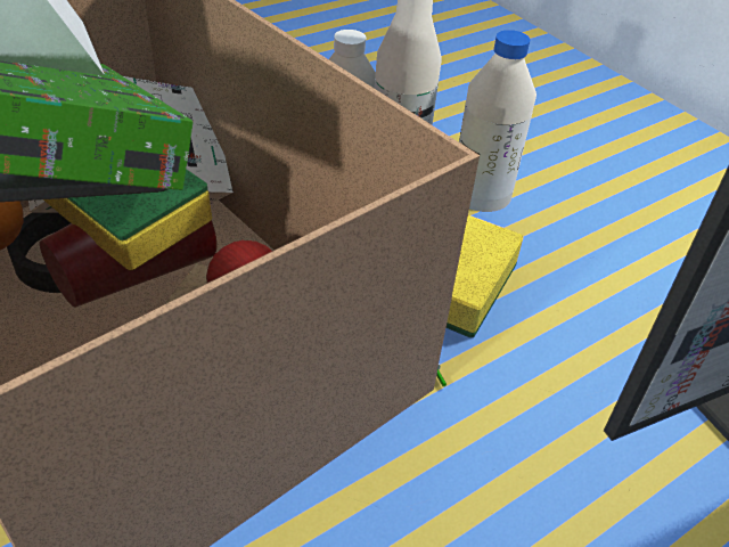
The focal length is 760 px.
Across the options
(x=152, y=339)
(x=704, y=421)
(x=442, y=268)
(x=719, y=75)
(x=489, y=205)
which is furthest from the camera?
(x=719, y=75)

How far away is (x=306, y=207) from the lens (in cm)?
61.4

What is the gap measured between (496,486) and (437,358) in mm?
99

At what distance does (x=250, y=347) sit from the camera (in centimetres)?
39.4

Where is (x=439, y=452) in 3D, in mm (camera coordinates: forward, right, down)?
(550, 54, 130)

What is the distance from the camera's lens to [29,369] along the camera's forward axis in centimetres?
57.8

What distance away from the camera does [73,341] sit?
60.1 centimetres

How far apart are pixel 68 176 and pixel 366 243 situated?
0.157 m

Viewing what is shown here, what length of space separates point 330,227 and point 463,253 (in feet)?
0.946

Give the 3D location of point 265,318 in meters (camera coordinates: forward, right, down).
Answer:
(0.389, -0.051, 0.023)

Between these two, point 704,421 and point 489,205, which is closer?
point 704,421

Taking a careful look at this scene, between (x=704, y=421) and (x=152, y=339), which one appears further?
(x=704, y=421)

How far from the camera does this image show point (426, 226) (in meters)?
0.445

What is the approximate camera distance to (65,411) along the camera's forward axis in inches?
12.94

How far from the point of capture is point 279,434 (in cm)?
46.7

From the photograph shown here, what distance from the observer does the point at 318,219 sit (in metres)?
0.608

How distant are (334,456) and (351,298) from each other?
0.156 meters

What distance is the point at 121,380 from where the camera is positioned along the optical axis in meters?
0.341

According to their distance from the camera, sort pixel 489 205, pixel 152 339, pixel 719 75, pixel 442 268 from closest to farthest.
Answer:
pixel 152 339 → pixel 442 268 → pixel 489 205 → pixel 719 75

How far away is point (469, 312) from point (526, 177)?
0.251 metres

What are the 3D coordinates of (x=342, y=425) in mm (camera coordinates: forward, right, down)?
(519, -15, 104)

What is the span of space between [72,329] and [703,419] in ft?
1.653
